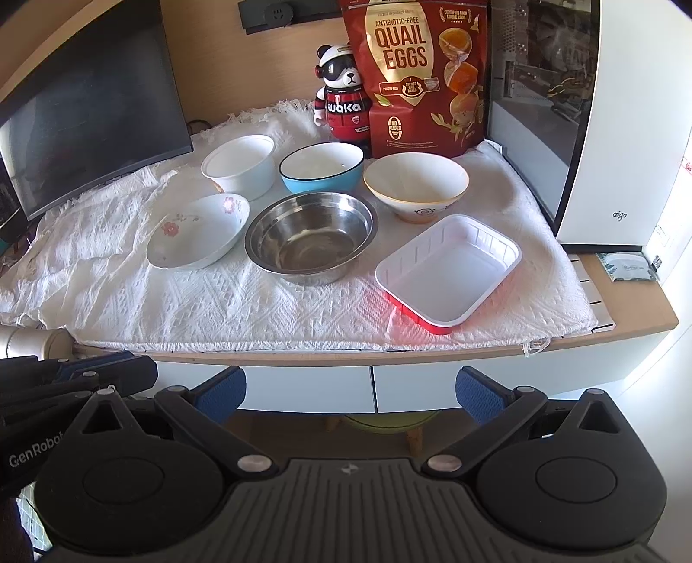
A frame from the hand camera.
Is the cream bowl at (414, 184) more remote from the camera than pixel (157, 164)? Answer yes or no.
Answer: no
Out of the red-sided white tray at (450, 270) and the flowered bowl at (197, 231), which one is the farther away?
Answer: flowered bowl
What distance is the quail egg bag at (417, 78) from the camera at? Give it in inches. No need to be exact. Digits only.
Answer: 18
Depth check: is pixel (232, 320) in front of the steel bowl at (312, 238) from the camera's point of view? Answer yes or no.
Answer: yes
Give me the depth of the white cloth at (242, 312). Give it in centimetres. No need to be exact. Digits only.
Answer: 38
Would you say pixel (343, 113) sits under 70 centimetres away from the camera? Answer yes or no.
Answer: yes
